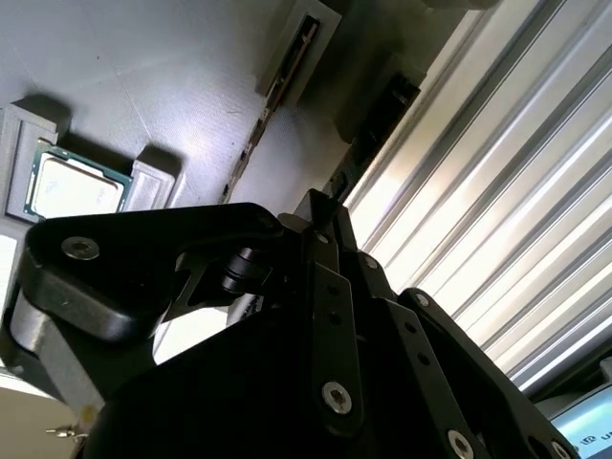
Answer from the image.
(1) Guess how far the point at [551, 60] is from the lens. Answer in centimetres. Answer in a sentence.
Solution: The point at [551, 60] appears at a camera distance of 15.9 centimetres.
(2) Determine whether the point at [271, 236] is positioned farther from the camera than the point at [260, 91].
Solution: nope
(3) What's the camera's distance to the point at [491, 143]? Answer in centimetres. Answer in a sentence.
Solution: By my estimate, the point at [491, 143] is 17.7 centimetres from the camera.
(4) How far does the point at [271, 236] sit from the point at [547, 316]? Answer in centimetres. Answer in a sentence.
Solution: The real-world distance between the point at [547, 316] and the point at [271, 236] is approximately 22.1 centimetres.
